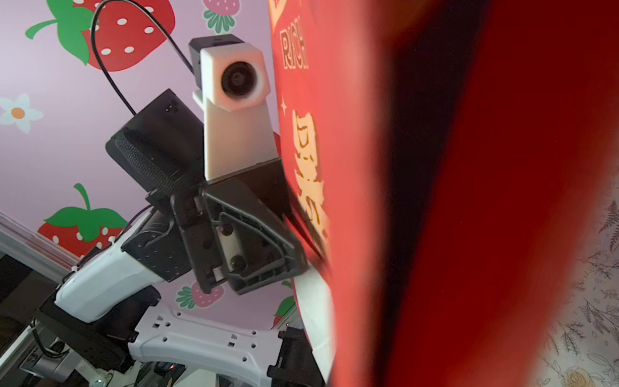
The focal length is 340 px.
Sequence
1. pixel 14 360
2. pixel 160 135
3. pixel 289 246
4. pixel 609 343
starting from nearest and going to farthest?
1. pixel 289 246
2. pixel 160 135
3. pixel 609 343
4. pixel 14 360

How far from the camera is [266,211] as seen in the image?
20.0 cm

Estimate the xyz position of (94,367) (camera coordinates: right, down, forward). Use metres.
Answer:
(-0.254, 0.193, 0.473)

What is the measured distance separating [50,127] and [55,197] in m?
0.123

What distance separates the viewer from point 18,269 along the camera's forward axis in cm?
82.8

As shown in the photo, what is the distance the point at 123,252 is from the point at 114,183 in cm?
37.6

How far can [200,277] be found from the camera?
237mm

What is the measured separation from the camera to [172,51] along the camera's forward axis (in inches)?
26.02

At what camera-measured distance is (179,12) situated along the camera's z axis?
25.32 inches

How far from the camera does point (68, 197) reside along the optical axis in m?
0.716

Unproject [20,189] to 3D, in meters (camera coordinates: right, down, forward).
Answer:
(-0.513, -0.011, 0.700)

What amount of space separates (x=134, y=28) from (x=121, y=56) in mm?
53

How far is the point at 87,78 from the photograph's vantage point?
65.7cm

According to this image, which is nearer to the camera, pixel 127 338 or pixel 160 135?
pixel 160 135

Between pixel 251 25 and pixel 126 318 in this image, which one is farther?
pixel 251 25

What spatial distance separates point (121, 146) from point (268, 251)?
0.164 m

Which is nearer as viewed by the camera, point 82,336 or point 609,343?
point 609,343

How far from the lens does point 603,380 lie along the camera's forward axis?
31.6 centimetres

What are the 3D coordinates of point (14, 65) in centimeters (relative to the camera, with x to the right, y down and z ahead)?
(-48.9, -20.5, 63.7)

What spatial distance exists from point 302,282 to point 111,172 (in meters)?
0.629

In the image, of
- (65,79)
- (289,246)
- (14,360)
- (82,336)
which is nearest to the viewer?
(289,246)

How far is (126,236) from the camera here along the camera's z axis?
0.394m

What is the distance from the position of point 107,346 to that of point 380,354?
481mm
